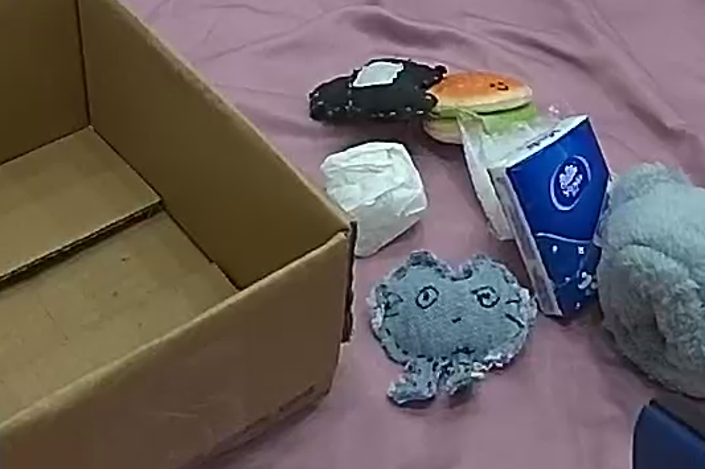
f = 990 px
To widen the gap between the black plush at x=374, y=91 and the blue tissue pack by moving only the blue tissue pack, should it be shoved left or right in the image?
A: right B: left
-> A: right
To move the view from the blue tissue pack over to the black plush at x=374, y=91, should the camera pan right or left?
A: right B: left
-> B: left
